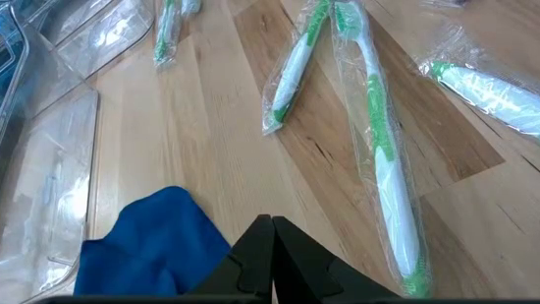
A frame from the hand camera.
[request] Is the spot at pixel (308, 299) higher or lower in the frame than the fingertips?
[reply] In the frame, the spot at pixel (308, 299) appears lower than the fingertips.
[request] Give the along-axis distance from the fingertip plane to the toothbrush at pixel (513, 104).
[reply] The toothbrush at pixel (513, 104) is 4.2 cm ahead.
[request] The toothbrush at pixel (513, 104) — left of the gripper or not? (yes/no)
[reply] no
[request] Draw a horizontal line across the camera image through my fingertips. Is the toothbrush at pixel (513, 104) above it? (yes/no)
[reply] Yes.
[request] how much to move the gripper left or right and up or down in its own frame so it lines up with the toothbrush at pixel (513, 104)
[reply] It's 10.5 cm right and 3.9 cm up in the gripper's frame.
